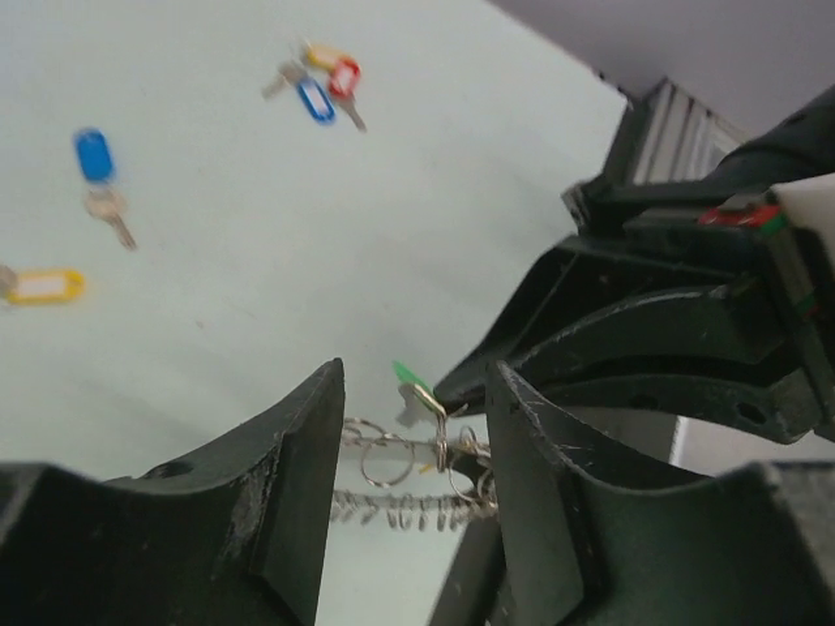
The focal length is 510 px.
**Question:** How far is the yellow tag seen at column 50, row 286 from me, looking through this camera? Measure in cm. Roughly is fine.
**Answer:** 34cm.

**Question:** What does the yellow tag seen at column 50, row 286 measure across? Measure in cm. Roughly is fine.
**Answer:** About 2cm across.

